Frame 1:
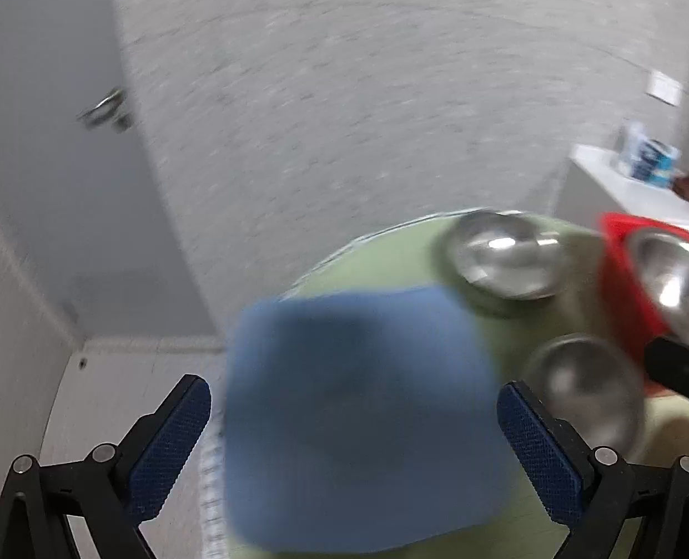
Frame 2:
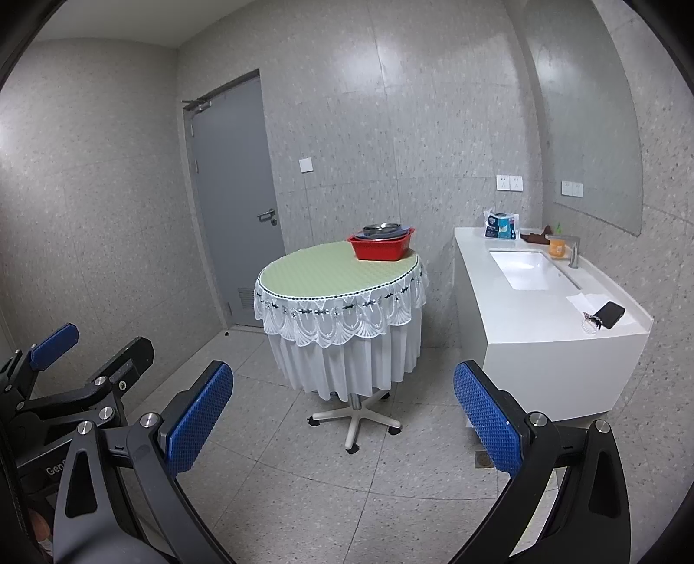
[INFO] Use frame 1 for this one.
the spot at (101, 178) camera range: 668mm.
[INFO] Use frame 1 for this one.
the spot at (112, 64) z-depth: 478mm.
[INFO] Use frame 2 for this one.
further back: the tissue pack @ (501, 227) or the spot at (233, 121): The spot at (233, 121).
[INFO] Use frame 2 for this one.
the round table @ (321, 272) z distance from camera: 920mm.
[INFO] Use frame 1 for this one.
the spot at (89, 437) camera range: 1037mm.
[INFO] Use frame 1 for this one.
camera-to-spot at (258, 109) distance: 545mm.
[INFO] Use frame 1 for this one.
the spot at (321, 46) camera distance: 471mm.
